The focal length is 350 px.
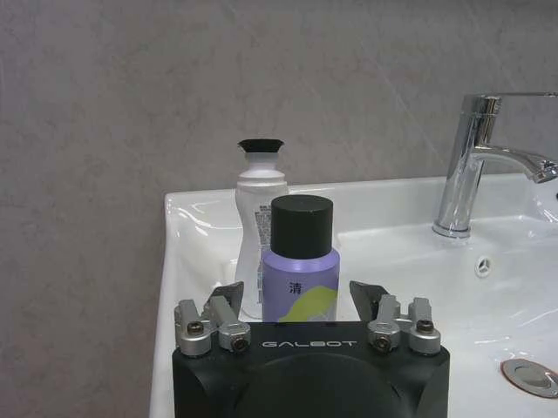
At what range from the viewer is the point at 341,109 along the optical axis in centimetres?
47.0

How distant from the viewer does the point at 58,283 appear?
43.5 cm

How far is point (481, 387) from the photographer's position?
1.255 feet

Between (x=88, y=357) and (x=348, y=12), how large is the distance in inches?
22.79

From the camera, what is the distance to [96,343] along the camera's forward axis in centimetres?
47.2

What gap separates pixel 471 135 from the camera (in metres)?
0.44

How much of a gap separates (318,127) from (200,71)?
167 mm

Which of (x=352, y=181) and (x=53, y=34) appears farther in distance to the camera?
(x=352, y=181)

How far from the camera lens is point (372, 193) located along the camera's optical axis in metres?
0.49

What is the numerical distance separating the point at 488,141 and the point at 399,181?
0.404ft

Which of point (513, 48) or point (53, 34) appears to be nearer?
point (53, 34)

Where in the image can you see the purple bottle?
[301,266]

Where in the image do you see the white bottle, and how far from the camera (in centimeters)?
[259,196], 26.1 centimeters

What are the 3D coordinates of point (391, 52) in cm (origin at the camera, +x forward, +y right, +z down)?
(46.7, 15.4, -22.0)

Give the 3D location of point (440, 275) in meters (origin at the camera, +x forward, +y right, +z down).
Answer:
(0.432, 0.203, 0.078)

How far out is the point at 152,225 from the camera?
0.45m

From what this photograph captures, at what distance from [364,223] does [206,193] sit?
22.6 cm

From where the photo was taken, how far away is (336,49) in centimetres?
44.5
